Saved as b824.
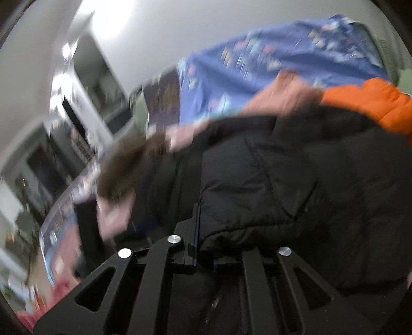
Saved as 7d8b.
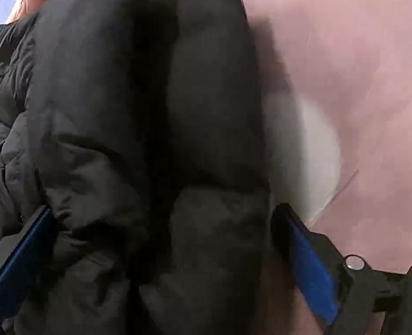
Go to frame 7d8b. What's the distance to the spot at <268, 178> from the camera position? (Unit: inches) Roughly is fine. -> 5 inches.
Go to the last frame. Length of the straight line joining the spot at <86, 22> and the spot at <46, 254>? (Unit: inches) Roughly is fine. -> approx 4 inches
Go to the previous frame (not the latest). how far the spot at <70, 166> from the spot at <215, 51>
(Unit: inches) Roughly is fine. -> Close to 173 inches.
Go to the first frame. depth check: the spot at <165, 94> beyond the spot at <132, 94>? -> no
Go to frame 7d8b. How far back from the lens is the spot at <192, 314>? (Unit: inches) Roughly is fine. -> 3 inches or so.
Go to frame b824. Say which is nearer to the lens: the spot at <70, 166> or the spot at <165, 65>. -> Pretty sure it's the spot at <165, 65>.
